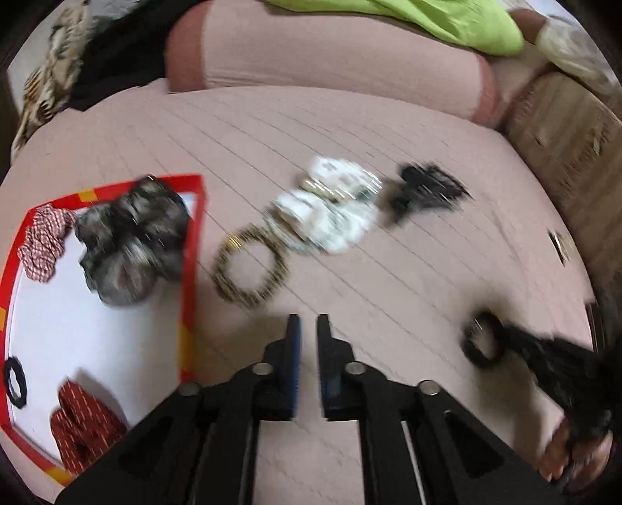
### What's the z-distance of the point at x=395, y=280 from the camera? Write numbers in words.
Eighteen centimetres.

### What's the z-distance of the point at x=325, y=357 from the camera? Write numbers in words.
Nine centimetres.

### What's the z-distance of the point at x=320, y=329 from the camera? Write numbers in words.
Eleven centimetres.

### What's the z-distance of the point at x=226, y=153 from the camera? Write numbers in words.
Twenty-three centimetres.

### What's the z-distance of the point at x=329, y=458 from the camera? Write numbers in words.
Eleven centimetres.

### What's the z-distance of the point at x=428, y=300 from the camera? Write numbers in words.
Eighteen centimetres.

